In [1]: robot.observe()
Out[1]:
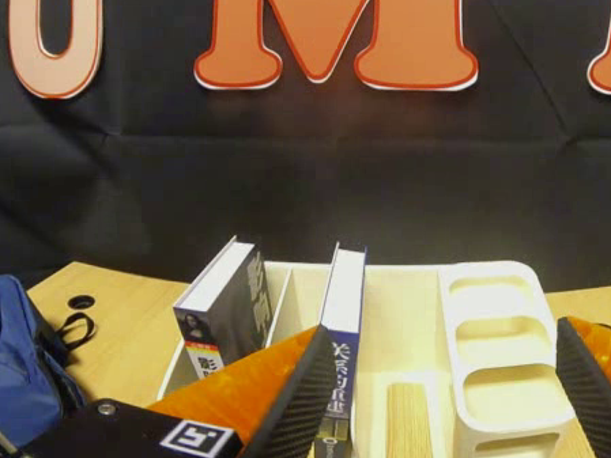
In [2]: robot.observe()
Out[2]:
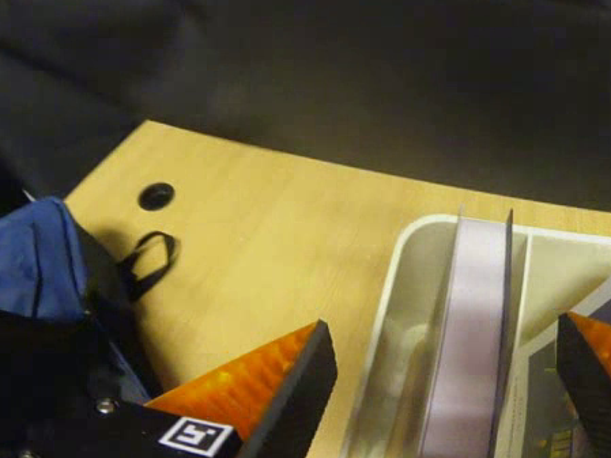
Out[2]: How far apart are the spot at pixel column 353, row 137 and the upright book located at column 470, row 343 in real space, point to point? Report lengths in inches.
Roughly 13.1 inches
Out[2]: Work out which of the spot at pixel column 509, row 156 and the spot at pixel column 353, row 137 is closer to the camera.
The spot at pixel column 509, row 156
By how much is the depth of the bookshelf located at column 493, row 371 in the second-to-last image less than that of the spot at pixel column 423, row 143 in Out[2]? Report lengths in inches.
3.9 inches
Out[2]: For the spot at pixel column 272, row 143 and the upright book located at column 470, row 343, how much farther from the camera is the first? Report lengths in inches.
Roughly 13.9 inches
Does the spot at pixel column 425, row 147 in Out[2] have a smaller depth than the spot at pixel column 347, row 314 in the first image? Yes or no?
No
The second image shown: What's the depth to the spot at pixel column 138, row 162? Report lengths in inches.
Roughly 23.3 inches
